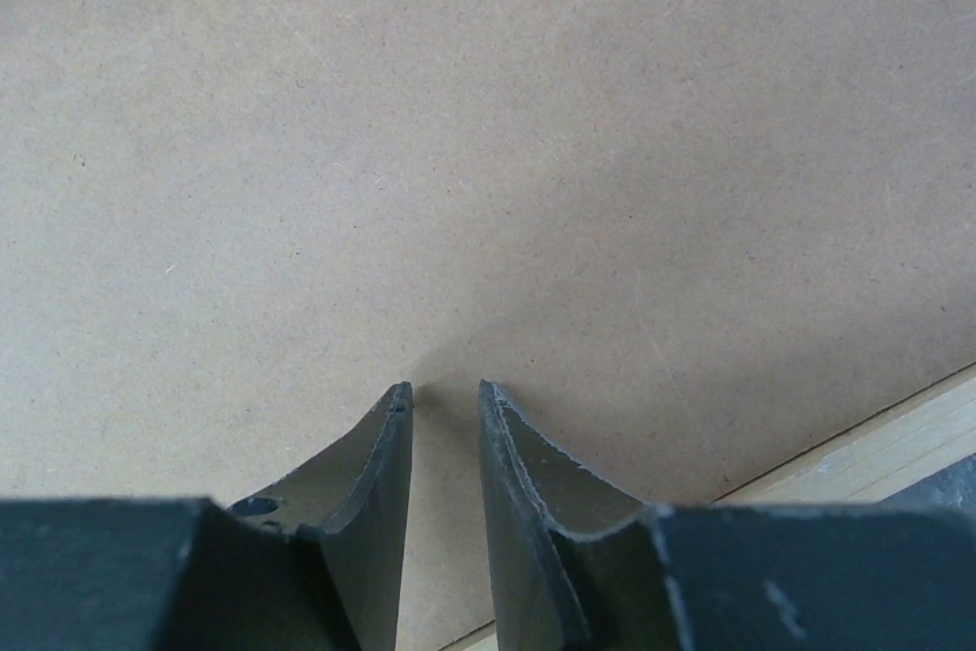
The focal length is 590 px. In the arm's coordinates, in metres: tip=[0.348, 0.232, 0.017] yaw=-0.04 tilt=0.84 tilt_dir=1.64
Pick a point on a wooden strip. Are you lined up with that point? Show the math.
Wooden strip: at (964, 414)
Going straight down, the gripper lands at: (447, 390)
Offset right in the picture ~ 0.123 m
Offset up in the picture ~ -0.003 m
Picture right, in the arm's axes = (cos(yaw), sin(yaw)) = (cos(-0.04), sin(-0.04)) = (0.999, -0.040)
Picture up, in the arm's axes = (-sin(yaw), cos(yaw)) = (0.040, 0.999)
Move = offset right * picture right + offset up * picture up = 0.123 * (0.999, -0.040) + (-0.003) * (0.040, 0.999) = (0.123, -0.008) m
New position = tip + move = (0.348, 0.232) + (0.123, -0.008) = (0.471, 0.224) m
Length of the move = sqrt(0.123**2 + (-0.008)**2) = 0.123 m
Lined up (within 0.02 m)? 0.123 >= 0.02, so no
